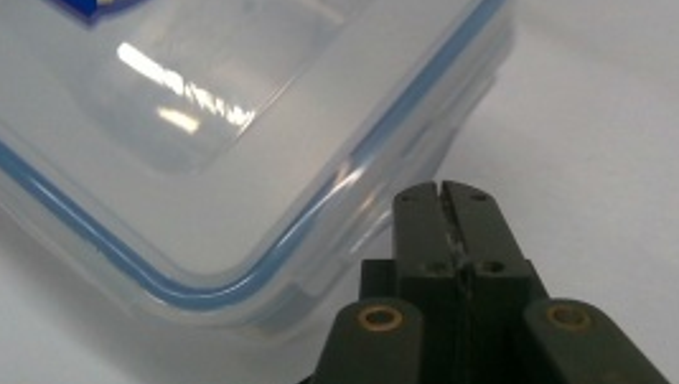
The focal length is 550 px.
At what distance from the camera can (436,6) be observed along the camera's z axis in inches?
5.34

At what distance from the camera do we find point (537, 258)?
0.175m

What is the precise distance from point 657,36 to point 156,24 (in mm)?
185

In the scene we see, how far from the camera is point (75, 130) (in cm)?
12.7

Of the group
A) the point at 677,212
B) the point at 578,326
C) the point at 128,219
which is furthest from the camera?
the point at 677,212

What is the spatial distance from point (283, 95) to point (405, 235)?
50 mm

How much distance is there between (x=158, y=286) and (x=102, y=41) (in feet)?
0.198

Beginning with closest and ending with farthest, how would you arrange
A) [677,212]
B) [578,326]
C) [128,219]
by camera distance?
[578,326]
[128,219]
[677,212]

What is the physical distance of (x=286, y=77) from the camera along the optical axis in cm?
12.8

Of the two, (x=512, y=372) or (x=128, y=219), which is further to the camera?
(x=128, y=219)

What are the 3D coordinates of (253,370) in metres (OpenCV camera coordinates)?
(-0.026, 0.054, 0.170)

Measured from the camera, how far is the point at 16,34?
0.137 meters

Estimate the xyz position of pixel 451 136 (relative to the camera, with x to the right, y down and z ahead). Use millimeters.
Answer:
(41, -20, 197)

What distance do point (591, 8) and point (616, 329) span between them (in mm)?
187

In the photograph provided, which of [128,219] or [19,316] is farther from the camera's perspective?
[19,316]

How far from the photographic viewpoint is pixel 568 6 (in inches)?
8.56

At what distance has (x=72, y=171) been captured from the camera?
12.4 centimetres

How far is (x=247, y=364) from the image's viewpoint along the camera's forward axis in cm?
17.0

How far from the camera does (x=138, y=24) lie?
0.135 metres

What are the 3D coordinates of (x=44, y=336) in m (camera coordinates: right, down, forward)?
(-0.091, 0.045, 0.180)

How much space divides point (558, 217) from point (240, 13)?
0.119 meters

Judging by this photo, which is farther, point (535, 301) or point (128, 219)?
point (128, 219)

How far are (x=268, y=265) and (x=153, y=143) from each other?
0.038m
